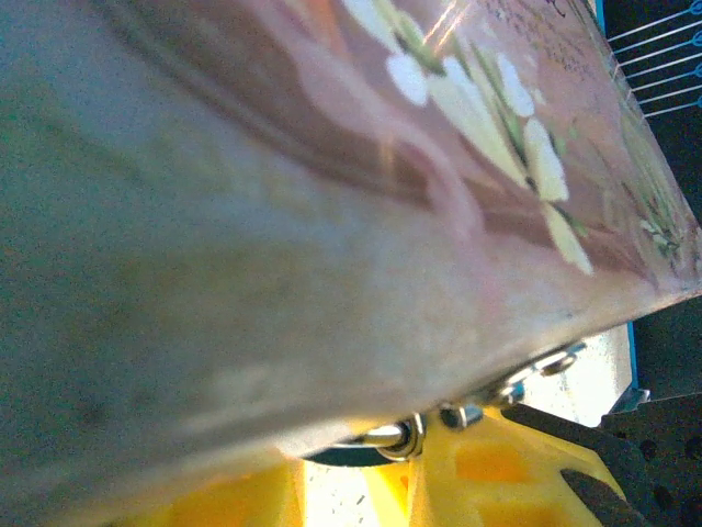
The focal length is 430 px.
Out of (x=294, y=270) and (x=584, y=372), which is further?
(x=584, y=372)

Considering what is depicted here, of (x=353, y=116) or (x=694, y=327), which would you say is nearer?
(x=353, y=116)

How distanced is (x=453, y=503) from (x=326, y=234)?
3.9 cm

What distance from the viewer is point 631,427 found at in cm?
13.9

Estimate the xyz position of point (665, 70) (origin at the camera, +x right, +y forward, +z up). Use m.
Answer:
(0.401, 0.538, 0.245)

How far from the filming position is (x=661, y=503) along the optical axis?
0.370 ft

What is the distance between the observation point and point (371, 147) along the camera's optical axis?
62 millimetres

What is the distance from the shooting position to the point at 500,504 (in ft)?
0.181

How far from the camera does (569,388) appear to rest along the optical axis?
396 millimetres

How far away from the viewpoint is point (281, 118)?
5.2cm

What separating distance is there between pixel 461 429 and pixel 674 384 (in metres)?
0.651

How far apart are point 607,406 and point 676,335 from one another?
0.581 ft

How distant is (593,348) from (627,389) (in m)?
0.149

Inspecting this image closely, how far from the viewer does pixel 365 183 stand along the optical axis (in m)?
0.060

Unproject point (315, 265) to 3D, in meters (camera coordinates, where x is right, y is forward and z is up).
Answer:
(-0.004, 0.053, 0.000)

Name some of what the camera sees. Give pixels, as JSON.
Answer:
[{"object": "padlock", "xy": [408, 437]}]

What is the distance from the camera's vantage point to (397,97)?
67 millimetres

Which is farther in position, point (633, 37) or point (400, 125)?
point (633, 37)
